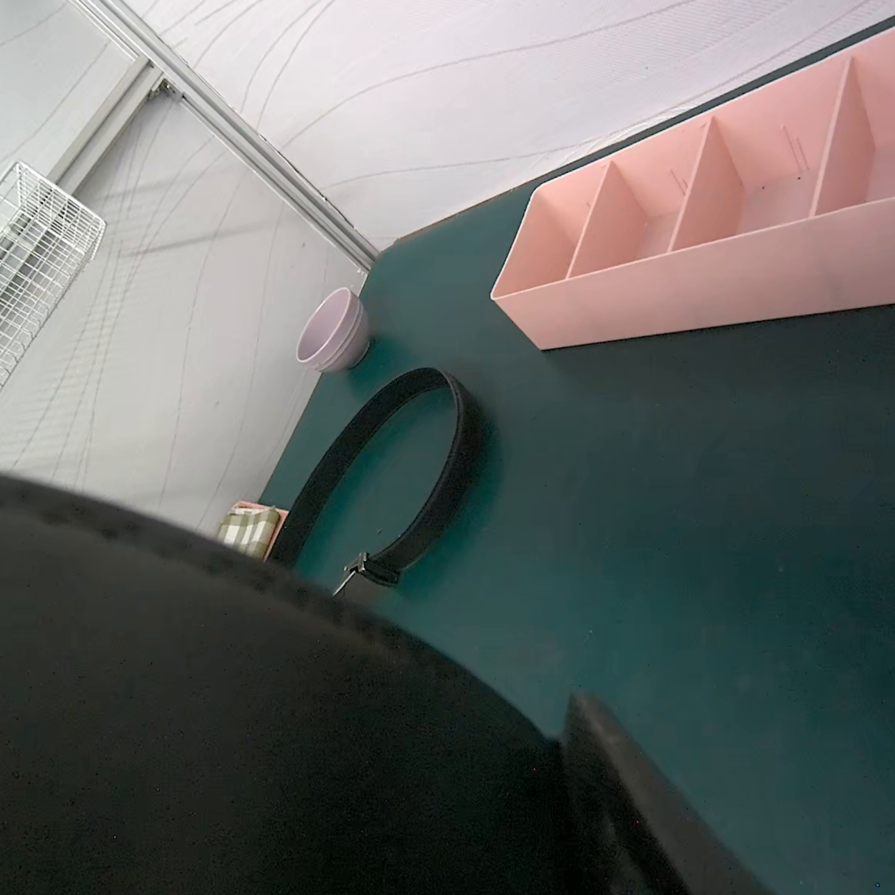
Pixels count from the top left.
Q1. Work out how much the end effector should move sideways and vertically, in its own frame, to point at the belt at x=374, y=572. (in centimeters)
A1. 1.7 cm left, 20.5 cm down

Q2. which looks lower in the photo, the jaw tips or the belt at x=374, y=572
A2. the jaw tips

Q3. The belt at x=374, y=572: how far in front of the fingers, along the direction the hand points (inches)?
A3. 11.2 in

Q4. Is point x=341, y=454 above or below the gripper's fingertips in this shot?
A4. above

